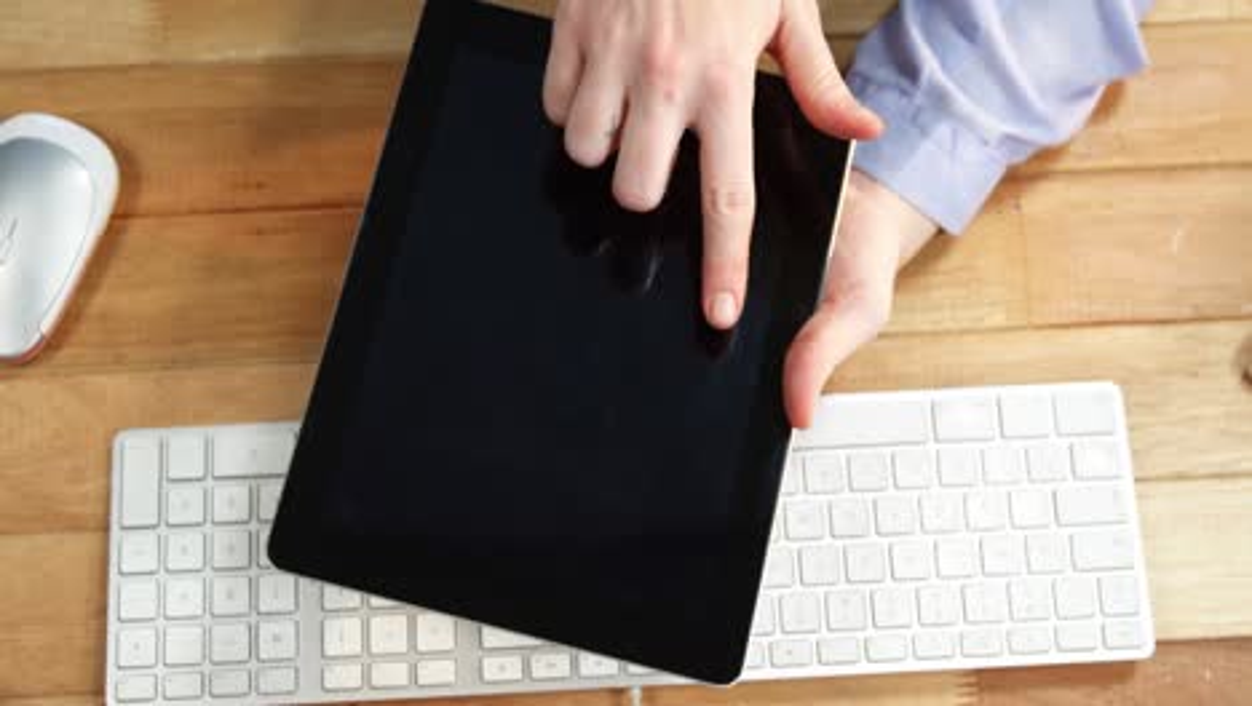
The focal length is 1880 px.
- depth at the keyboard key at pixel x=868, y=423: 30.5 in
